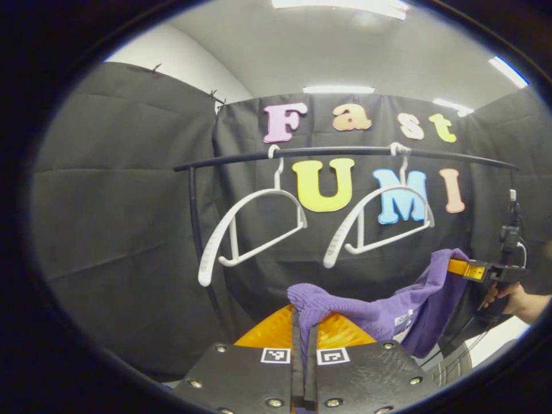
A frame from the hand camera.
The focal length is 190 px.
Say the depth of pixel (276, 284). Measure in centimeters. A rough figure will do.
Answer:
91 centimeters
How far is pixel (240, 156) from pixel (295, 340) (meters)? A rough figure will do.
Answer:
0.35 meters
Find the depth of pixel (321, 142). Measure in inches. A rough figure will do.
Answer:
39 inches
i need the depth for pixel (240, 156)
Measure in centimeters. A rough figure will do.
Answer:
35 centimeters
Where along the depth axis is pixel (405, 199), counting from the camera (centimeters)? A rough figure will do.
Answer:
78 centimeters
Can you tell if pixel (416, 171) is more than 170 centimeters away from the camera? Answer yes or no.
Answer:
No
